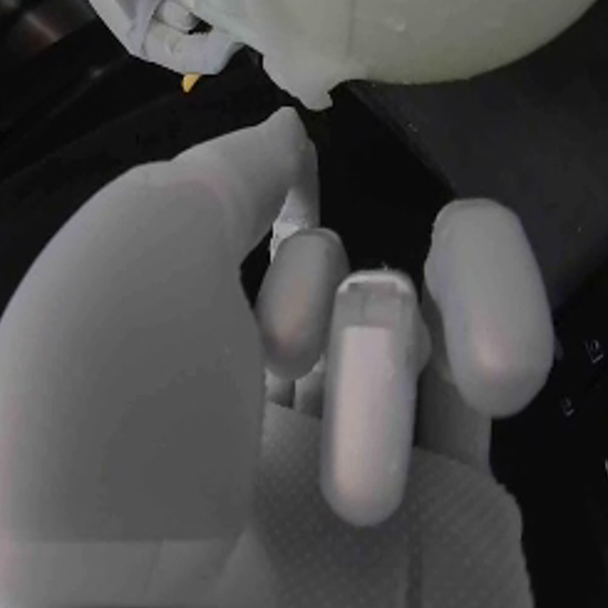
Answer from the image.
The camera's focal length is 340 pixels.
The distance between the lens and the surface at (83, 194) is 73 centimetres.
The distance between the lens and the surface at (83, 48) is 73 centimetres.
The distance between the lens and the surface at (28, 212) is 74 centimetres.
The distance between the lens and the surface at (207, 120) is 76 centimetres.
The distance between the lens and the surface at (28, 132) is 81 centimetres.
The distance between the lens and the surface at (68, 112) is 81 centimetres.
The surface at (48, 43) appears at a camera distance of 67 centimetres.
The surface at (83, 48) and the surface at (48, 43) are 11 centimetres apart.
